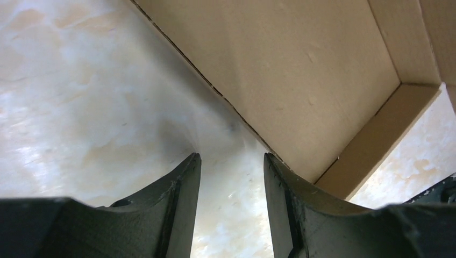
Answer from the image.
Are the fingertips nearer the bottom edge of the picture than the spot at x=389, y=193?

No

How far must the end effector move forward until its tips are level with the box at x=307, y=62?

5.9cm

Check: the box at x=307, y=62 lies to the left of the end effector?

No

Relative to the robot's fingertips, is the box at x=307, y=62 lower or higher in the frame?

Higher

